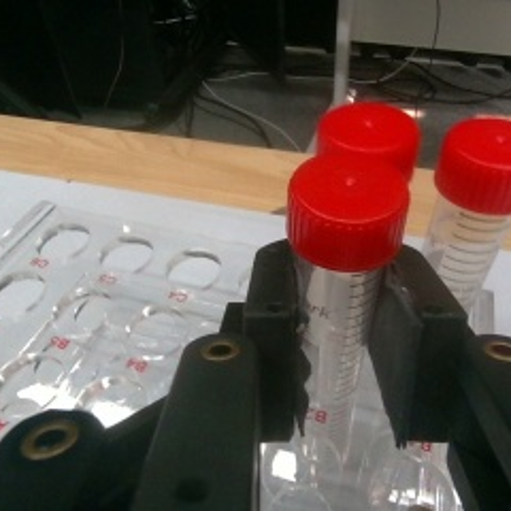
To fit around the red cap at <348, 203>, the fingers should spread 17 millimetres.
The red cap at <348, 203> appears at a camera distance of 65 millimetres.
